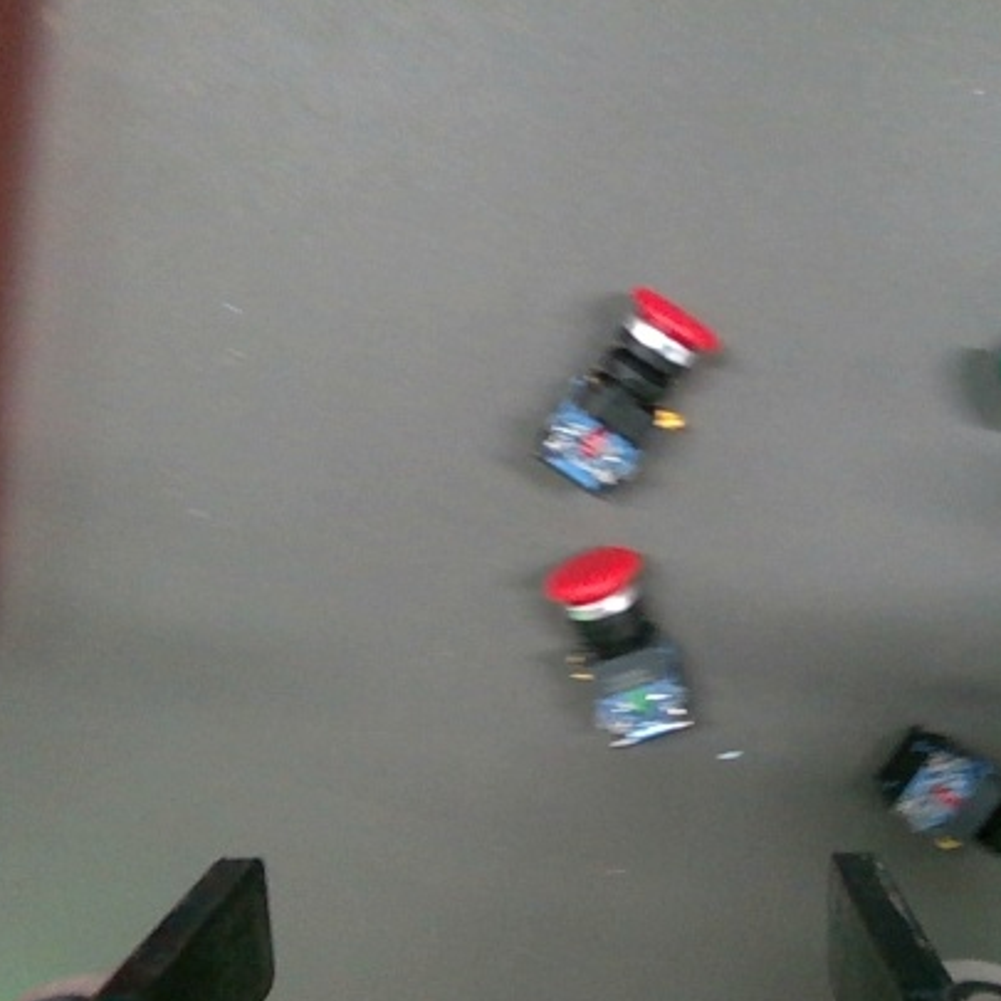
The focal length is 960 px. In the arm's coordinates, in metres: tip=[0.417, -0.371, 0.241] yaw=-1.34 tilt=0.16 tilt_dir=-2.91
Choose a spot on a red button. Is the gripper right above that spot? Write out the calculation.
Red button: pixel (591, 577)
Spot straight below the gripper: (586, 573)
Error right in the picture ≈ 0.002 m
Error up in the picture ≈ -0.001 m
Picture right, in the arm's axes = (cos(yaw), sin(yaw)) = (cos(-1.34), sin(-1.34)) = (0.229, -0.973)
Picture up, in the arm's axes = (-sin(yaw), cos(yaw)) = (0.973, 0.229)
Move = error right × picture right + error up × picture up = 0.002 × (0.229, -0.973) + (-0.001) × (0.973, 0.229) = (-0.001, -0.002) m
New position = tip + move = (0.417, -0.371) + (-0.001, -0.002) = (0.416, -0.373) m
Distance to move = √((-0.001)² + (-0.002)²) = 0.002 m
Lined up (within 0.02 m)? 0.002 < 0.02, so yes
